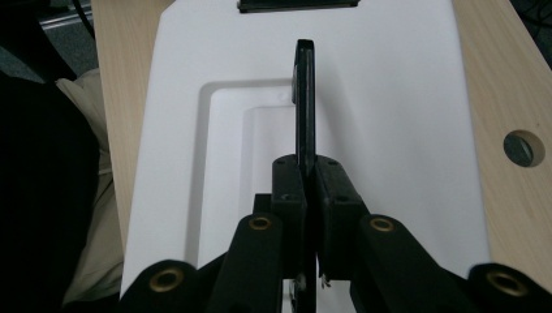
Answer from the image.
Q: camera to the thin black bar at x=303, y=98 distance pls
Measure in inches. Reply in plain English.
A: The range from the camera to the thin black bar at x=303, y=98 is 3.8 inches.
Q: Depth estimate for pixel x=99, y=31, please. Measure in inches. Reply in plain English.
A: The distance from the camera to pixel x=99, y=31 comes out to 16.7 inches.
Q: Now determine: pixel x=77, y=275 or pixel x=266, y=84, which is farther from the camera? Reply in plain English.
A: Of the pair pixel x=77, y=275 and pixel x=266, y=84, the one farther out is pixel x=77, y=275.
